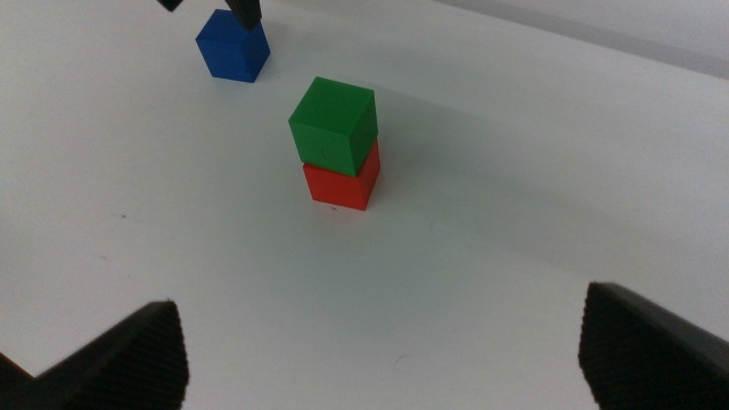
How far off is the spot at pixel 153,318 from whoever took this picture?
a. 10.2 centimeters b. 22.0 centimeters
a. 10.2 centimeters
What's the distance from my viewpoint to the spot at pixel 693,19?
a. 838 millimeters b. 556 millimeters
b. 556 millimeters
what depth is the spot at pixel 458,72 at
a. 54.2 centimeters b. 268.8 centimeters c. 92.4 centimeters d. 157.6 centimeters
a. 54.2 centimeters
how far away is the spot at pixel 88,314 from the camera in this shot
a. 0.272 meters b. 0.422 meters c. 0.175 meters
b. 0.422 meters
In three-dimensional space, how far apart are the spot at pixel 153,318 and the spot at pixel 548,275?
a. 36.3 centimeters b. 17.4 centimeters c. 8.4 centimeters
a. 36.3 centimeters
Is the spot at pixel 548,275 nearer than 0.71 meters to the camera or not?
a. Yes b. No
a. Yes
